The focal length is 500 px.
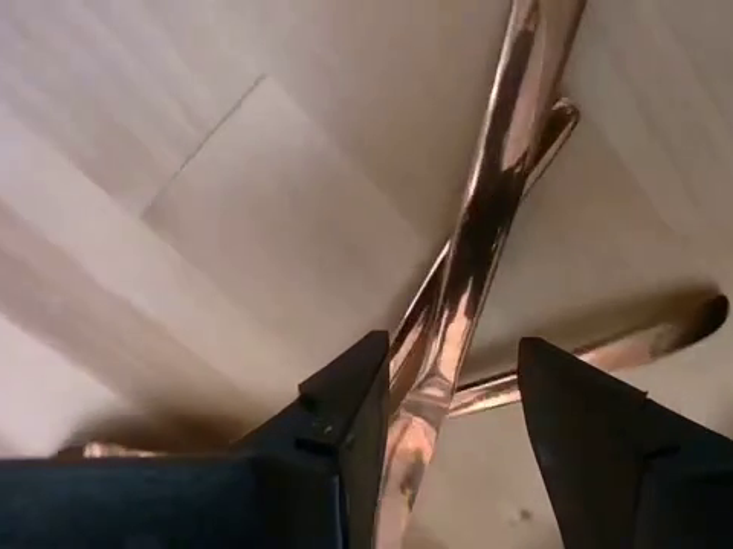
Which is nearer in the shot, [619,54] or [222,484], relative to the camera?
[222,484]

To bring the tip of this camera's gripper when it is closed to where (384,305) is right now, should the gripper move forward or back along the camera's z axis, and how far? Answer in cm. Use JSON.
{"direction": "forward", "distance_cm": 3.4}

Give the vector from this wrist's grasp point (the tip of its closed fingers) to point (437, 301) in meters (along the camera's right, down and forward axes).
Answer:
(-0.001, -0.013, 0.032)

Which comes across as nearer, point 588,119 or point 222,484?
point 222,484

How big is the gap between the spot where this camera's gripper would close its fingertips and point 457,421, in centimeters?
5.7

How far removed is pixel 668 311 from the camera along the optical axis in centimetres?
14.1

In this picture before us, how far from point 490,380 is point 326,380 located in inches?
3.24

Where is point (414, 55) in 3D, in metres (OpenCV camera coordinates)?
(0.012, -0.052, 0.117)

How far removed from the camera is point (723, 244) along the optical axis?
13.2 cm

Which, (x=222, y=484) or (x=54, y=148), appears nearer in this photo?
(x=222, y=484)

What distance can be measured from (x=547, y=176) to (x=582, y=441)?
7.6cm

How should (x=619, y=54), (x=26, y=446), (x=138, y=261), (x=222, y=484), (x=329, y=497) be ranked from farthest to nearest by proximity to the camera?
(x=26, y=446) > (x=138, y=261) > (x=619, y=54) > (x=329, y=497) > (x=222, y=484)

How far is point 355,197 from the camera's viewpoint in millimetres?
130

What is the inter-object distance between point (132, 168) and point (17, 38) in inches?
1.36

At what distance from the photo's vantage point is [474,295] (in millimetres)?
138

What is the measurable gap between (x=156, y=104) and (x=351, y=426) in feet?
0.314

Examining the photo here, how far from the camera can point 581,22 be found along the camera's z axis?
11.2cm

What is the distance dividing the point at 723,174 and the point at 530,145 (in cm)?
5.5

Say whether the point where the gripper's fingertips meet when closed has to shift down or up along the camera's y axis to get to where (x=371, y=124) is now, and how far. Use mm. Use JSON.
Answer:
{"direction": "up", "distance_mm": 57}

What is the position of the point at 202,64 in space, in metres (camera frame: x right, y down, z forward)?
(-0.038, -0.049, 0.119)

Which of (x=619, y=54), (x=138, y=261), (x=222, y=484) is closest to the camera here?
(x=222, y=484)

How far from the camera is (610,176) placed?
126 millimetres

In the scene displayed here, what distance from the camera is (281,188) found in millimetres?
130

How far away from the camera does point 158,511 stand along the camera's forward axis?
0.119 feet

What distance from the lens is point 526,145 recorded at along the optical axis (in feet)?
0.405

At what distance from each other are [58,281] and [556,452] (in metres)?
0.133

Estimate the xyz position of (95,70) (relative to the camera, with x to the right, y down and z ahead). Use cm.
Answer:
(-6.2, -4.7, 12.1)
